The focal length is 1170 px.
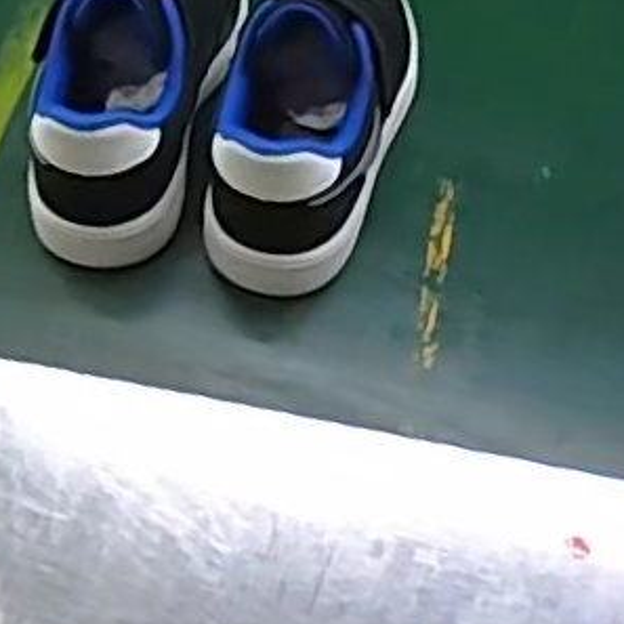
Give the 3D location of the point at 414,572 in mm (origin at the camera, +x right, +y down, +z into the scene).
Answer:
(36, 89, 416)

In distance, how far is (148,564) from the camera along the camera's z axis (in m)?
0.41

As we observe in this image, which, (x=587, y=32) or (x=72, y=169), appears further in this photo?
(x=587, y=32)

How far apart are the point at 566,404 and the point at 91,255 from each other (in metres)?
0.21

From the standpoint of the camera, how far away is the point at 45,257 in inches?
20.33

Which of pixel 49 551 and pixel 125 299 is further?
pixel 125 299

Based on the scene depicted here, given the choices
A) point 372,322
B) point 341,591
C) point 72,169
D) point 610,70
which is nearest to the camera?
point 341,591

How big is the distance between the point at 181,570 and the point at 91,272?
0.15m

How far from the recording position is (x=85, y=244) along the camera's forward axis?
1.625ft

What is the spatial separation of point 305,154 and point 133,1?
0.324ft

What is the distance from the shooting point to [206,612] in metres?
0.41

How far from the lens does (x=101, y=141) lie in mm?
452

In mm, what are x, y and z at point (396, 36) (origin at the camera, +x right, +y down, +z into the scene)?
(40, -131, 551)

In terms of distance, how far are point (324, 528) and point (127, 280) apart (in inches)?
6.10

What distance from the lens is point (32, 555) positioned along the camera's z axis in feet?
1.35

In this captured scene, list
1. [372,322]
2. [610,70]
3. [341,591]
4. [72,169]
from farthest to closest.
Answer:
[610,70] > [372,322] > [72,169] > [341,591]

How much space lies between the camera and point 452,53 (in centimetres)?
58.0

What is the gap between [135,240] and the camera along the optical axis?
49.7cm

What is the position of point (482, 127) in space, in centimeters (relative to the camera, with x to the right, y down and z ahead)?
(8.2, -8.9, 56.1)

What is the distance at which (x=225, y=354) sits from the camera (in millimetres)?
497

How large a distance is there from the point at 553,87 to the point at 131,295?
0.23 metres

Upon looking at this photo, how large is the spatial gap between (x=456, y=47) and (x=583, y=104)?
0.225ft

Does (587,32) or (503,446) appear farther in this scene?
(587,32)
